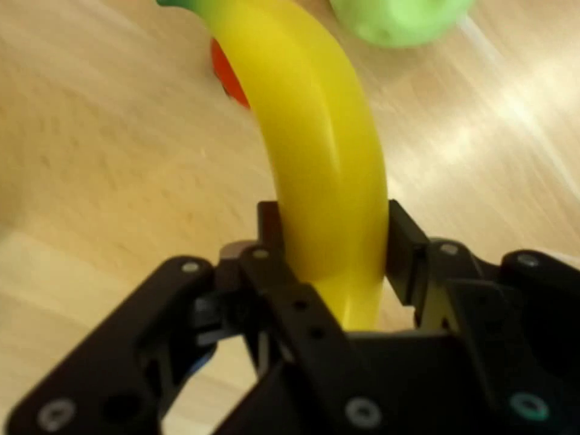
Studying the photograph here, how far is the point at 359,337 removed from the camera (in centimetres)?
9.3

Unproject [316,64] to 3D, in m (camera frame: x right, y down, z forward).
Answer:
(0.008, -0.047, 0.137)

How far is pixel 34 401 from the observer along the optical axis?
73 mm

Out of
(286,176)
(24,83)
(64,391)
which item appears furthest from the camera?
(24,83)

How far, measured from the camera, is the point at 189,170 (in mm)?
233

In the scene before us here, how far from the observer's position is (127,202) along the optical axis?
0.765 ft

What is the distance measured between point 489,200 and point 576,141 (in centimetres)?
6.0

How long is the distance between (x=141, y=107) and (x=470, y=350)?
188mm

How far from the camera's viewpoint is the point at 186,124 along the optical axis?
0.736 ft

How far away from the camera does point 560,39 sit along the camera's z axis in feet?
0.825

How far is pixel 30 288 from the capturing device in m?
0.242

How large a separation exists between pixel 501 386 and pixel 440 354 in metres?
0.016

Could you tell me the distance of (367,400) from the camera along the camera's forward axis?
0.228ft

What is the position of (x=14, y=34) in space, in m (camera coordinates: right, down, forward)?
(-0.125, -0.083, 0.195)

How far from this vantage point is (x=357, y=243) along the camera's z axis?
0.142 meters

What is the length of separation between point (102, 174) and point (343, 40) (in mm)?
144

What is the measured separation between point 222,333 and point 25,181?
0.161 metres

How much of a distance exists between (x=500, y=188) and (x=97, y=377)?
0.265m

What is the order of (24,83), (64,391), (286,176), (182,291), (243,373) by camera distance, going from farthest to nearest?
(243,373)
(24,83)
(286,176)
(182,291)
(64,391)

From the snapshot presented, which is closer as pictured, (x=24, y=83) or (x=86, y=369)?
(x=86, y=369)

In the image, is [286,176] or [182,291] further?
[286,176]

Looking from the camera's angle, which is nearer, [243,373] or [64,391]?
[64,391]

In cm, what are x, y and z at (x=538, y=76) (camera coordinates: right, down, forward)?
(13.8, -7.9, 25.7)
